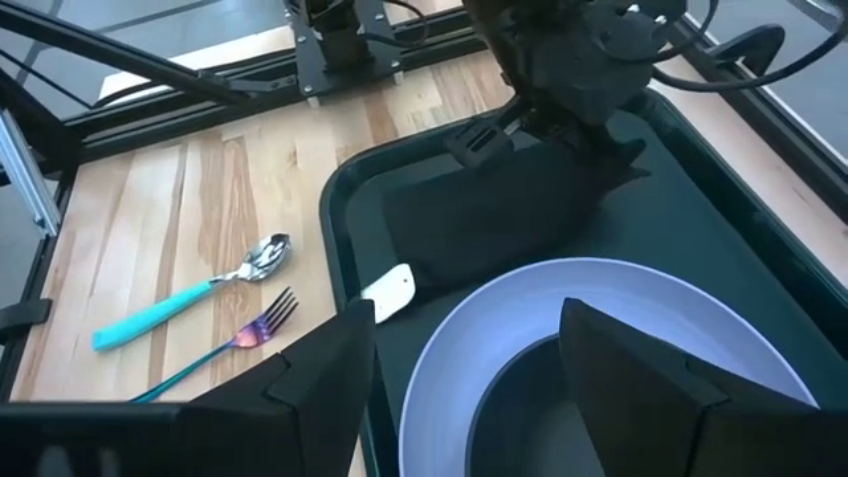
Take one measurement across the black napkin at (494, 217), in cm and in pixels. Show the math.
Actual size ~ 22.2 cm
Edge pixels: (395, 250), (639, 169)
Size in pixels = sqrt((639 - 395)**2 + (250 - 169)**2) = 257 px
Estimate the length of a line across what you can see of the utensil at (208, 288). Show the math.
Actual size ~ 19.1 cm
Edge pixels: (96, 350), (290, 244)
Size in pixels = sqrt((290 - 96)**2 + (350 - 244)**2) = 221 px
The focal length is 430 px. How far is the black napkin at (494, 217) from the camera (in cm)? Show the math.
Depth = focal length * actual size / size in pixels = 430 * 22.2 / 257 = 37.1 cm
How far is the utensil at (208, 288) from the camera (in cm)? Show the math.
Depth = focal length * actual size / size in pixels = 430 * 19.1 / 221 = 37.2 cm
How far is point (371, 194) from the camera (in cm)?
43.6
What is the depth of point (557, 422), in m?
0.277
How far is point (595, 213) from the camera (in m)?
0.388
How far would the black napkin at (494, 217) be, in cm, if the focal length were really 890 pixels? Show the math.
Depth = focal length * actual size / size in pixels = 890 * 22.2 / 257 = 76.9 cm
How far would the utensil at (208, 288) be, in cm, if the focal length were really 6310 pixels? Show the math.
Depth = focal length * actual size / size in pixels = 6310 * 19.1 / 221 = 545.3 cm
